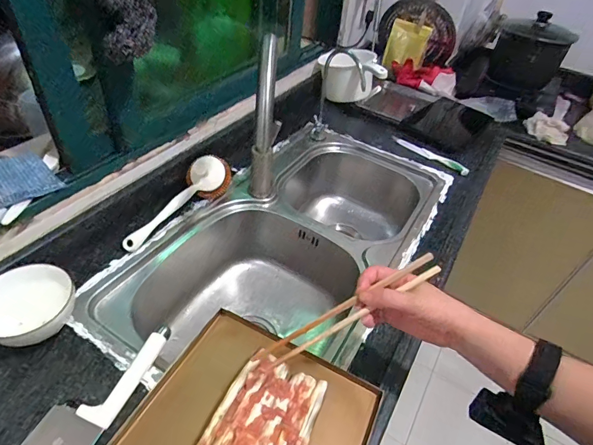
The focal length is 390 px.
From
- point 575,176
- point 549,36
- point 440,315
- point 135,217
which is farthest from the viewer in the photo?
point 549,36

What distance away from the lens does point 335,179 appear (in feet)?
3.26

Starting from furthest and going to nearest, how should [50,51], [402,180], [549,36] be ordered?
1. [549,36]
2. [402,180]
3. [50,51]

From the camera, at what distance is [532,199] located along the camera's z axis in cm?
113.7

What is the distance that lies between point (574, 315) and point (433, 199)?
32.11 inches

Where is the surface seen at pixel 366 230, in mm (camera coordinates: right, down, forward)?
(178, 19, 979)

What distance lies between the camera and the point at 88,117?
2.100 ft

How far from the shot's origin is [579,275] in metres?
1.18

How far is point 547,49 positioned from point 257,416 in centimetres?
131.1

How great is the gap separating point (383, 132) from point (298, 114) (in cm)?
22.4

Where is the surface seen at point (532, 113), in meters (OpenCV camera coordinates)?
(0.649, -0.301, 1.065)

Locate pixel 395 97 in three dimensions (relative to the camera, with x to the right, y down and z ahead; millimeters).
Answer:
(300, -378, 1168)

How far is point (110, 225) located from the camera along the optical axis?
25.35 inches

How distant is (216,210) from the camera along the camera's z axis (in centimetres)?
74.2

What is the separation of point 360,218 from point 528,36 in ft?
2.58

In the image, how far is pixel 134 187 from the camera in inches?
27.05

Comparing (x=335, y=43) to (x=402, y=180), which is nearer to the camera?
(x=402, y=180)

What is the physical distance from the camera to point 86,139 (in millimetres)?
647

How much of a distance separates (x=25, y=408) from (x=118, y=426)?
4.43 inches

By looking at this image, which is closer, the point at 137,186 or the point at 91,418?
the point at 91,418

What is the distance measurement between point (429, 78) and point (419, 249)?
0.68m

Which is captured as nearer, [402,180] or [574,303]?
[402,180]

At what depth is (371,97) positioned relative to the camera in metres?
1.18
